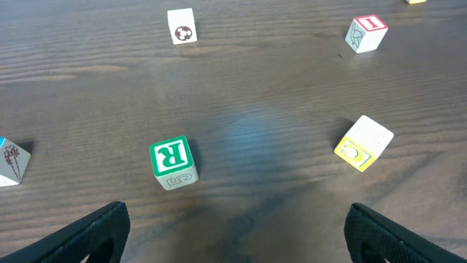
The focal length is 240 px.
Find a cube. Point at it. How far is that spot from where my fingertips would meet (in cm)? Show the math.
Where the fingertips would meet: at (233, 215), depth ≈ 9.5 cm
Cube: at (368, 28), depth ≈ 27.0 cm
Ahead = object depth - fingertip depth = 27.0 - 9.5 = 17.5 cm
Right of the fingertips ≈ 15.5 cm
Down from the fingertips ≈ -15.3 cm
Distance = √(ahead² + right² + down²) = √(17.5² + 15.5² + (-15.3)²) = 27.9 cm
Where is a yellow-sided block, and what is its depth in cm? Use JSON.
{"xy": [352, 153], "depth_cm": 20.0}
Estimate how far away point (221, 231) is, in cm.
18.2
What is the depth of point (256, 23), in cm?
32.8
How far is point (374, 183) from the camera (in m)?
0.202
